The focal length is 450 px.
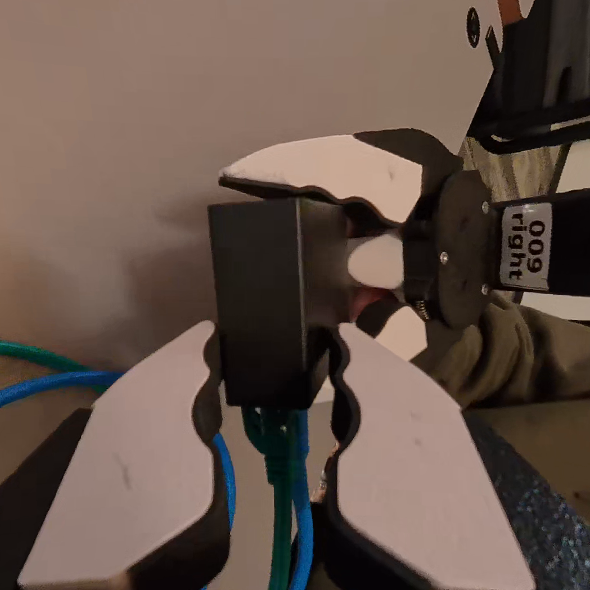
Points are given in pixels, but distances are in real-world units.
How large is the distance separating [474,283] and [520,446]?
8.74 inches

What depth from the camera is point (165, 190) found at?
242mm

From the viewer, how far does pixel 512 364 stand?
0.426m

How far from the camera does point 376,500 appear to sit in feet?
0.228

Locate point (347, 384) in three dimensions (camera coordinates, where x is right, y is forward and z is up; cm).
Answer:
(1.2, 9.9, -2.0)

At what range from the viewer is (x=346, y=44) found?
0.358 meters

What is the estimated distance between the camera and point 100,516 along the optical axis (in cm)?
6.5

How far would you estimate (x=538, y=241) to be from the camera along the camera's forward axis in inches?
8.69

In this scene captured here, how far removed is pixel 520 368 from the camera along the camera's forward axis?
16.89 inches

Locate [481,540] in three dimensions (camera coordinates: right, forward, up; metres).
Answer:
(0.028, 0.063, -0.037)

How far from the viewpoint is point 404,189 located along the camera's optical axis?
0.660 ft

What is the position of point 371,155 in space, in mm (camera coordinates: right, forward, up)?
(29, 188, 52)

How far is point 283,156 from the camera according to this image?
165 millimetres
